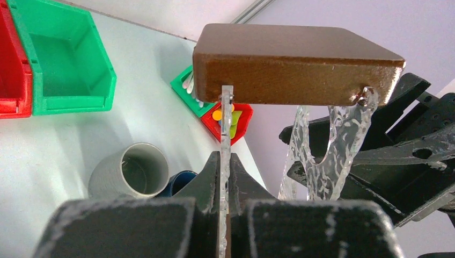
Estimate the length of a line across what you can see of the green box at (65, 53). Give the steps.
Actual span ~ 12.4 cm
Opposite edges: (29, 61), (102, 45)
Span in pixels = sqrt((102 - 29)**2 + (61 - 45)**2) = 75 px
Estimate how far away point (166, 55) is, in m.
0.683
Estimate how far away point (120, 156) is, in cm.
34.8
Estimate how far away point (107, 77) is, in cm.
41.3
